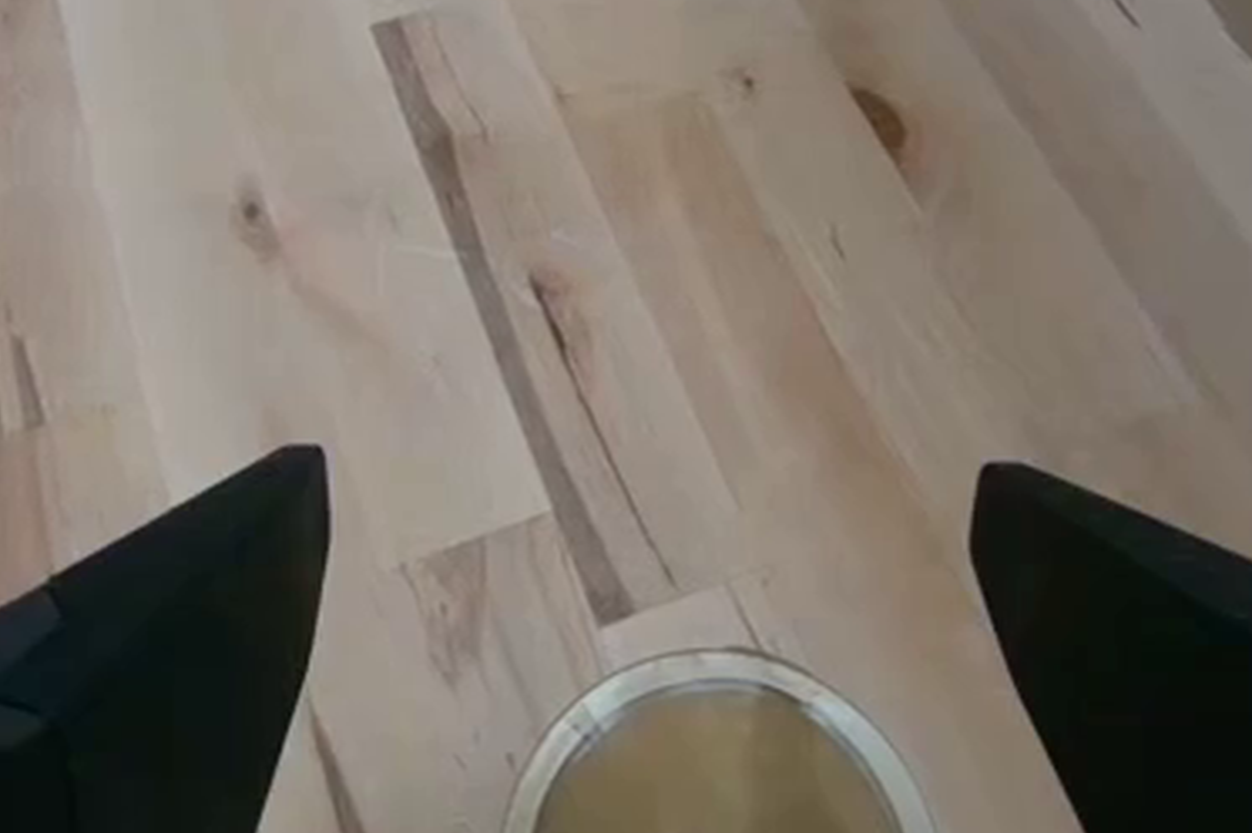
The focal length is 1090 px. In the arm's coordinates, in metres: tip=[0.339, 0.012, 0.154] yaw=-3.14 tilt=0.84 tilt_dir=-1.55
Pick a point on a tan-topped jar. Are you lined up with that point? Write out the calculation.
Tan-topped jar: at (719, 791)
Where the gripper would land if lowered straight down: (610, 723)
Gap right in the picture ≈ 0.011 m
Gap up in the picture ≈ -0.023 m
Picture right, in the arm's axes = (cos(yaw), sin(yaw)) = (cos(-3.14), sin(-3.14)) = (-1.000, -0.002)
Picture up, in the arm's axes = (-sin(yaw), cos(yaw)) = (0.002, -1.000)
Move = gap right × picture right + gap up × picture up = 0.011 × (-1.000, -0.002) + (-0.023) × (0.002, -1.000) = (-0.011, 0.023) m
Target = tip + move = (0.339, 0.012) + (-0.011, 0.023) = (0.328, 0.035) m
Distance to move = √((-0.011)² + 0.023²) = 0.025 m
Lined up (within 0.02 m)? 0.025 ≥ 0.02, so no
